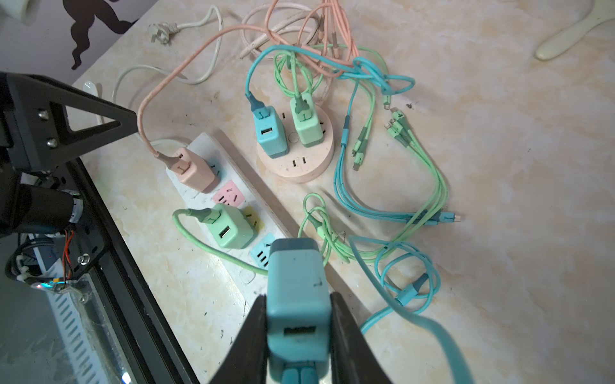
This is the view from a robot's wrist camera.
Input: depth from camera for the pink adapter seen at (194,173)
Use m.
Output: The photo places the pink adapter seen at (194,173) at a depth of 0.239 metres.
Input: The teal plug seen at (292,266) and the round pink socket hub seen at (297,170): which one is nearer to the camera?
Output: Between the teal plug seen at (292,266) and the round pink socket hub seen at (297,170), the one more in the foreground is the teal plug.
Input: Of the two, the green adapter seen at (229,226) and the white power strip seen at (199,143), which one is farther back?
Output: Comparing the green adapter seen at (229,226) with the white power strip seen at (199,143), the object at greater depth is the white power strip.
